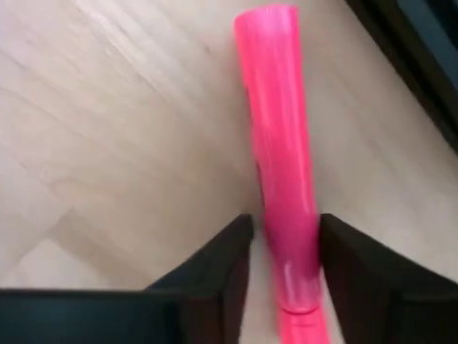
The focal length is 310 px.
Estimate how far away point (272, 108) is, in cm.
8.1
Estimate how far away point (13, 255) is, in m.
0.091
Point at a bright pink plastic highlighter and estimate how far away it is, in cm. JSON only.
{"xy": [267, 39], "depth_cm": 7.6}
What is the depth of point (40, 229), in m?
0.091
